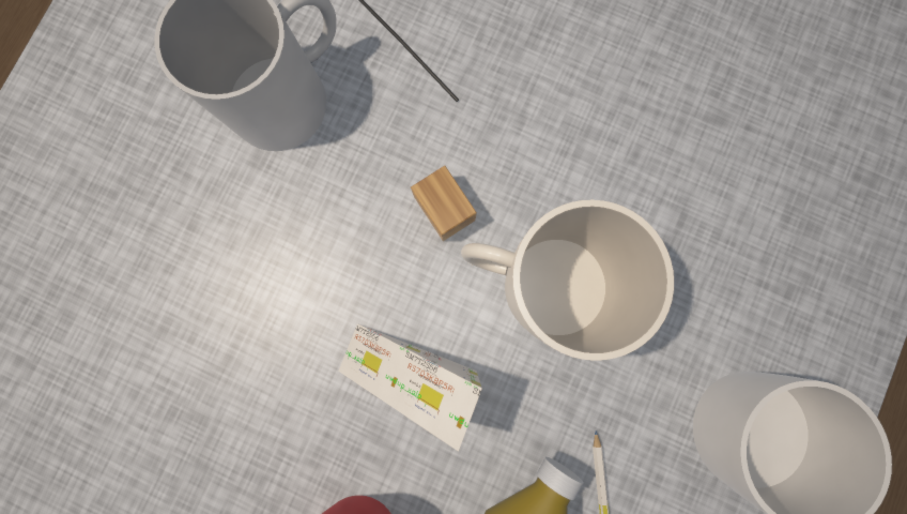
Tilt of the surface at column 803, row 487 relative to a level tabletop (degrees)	87 deg
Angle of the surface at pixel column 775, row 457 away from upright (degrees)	90 deg
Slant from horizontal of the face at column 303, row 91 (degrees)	90 deg
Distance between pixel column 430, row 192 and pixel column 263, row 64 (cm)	18.8 cm
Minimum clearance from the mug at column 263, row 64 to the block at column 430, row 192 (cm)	10.0 cm
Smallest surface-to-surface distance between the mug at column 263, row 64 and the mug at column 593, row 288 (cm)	16.1 cm
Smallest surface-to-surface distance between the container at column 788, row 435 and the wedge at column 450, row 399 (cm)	17.0 cm
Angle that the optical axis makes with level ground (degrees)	84 deg
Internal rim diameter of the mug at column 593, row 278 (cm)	8.6 cm
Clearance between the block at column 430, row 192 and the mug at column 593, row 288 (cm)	2.2 cm
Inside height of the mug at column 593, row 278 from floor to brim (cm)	10.2 cm
